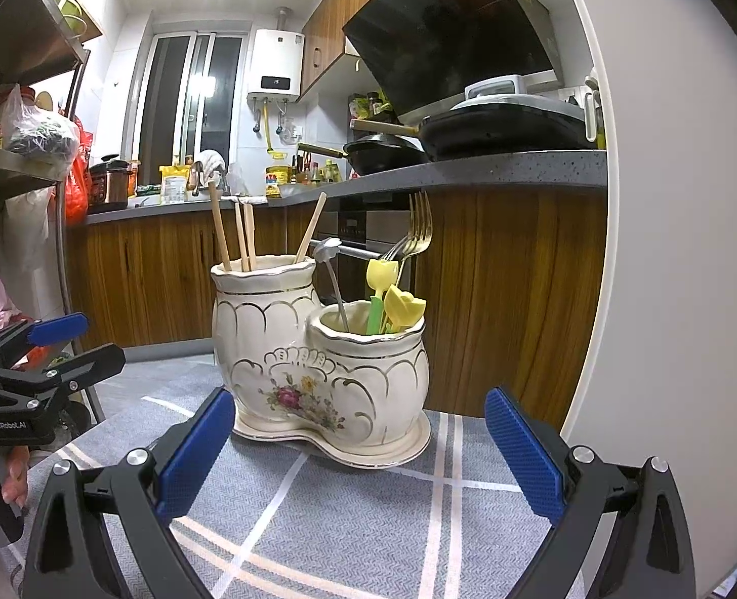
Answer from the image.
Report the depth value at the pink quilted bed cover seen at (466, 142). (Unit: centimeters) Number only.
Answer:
not found
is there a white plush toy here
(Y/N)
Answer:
N
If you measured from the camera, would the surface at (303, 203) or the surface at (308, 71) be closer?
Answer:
surface at (303, 203)
